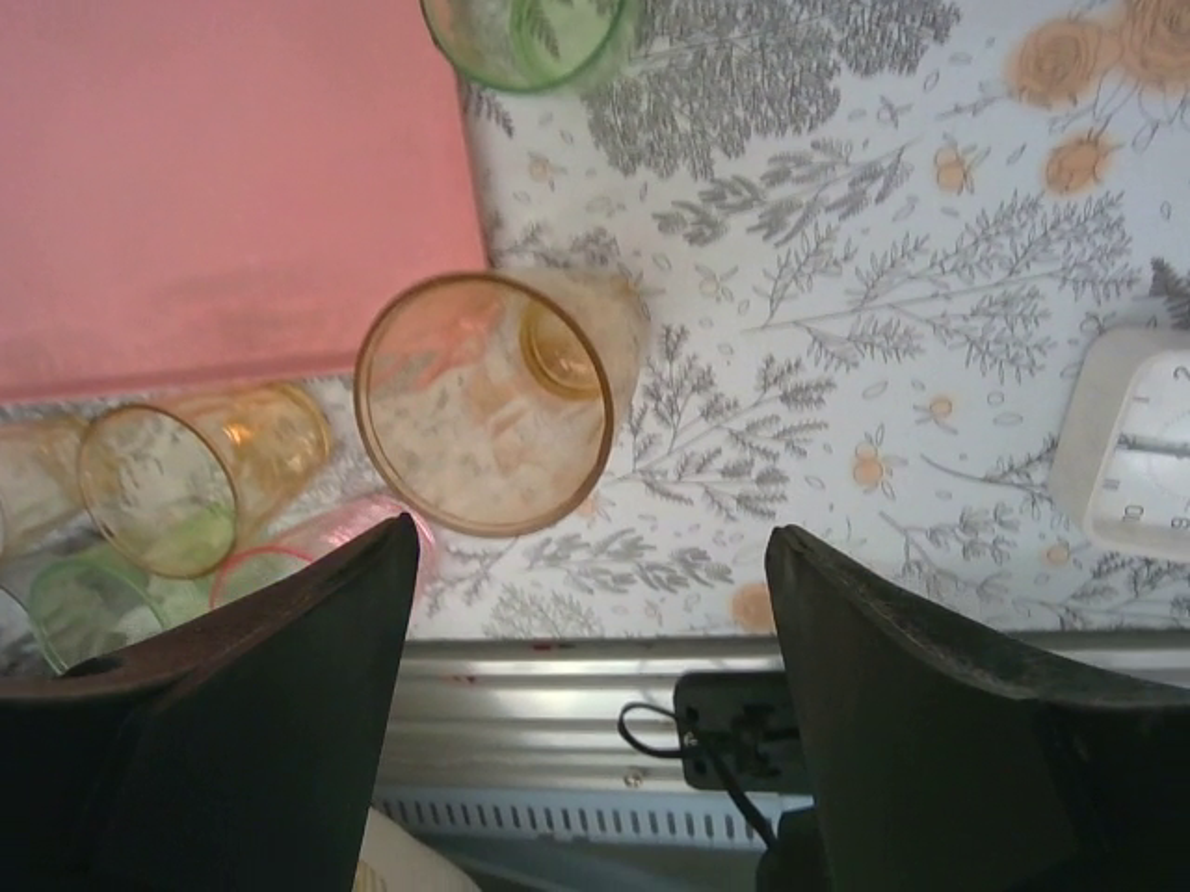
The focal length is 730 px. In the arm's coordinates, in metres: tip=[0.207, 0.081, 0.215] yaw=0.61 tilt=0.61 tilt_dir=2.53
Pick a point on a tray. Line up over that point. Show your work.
Tray: pixel (205, 168)
Spot straight below the gripper: (699, 357)
Gap right in the picture ≈ -0.248 m
Gap up in the picture ≈ 0.087 m
Picture right, in the arm's axes = (cos(yaw), sin(yaw)) = (cos(0.61), sin(0.61)) = (0.820, 0.573)
Picture up, in the arm's axes = (-sin(yaw), cos(yaw)) = (-0.573, 0.820)
Move = gap right * picture right + gap up * picture up = -0.248 * (0.820, 0.573) + 0.087 * (-0.573, 0.820) = (-0.253, -0.071) m
Goal = tip + move = (0.207, 0.081) + (-0.253, -0.071) = (-0.046, 0.010) m
Distance to move = sqrt((-0.253)^2 + (-0.071)^2) = 0.263 m
Lined up already (within 0.02 m)? 0.263 >= 0.02, so no
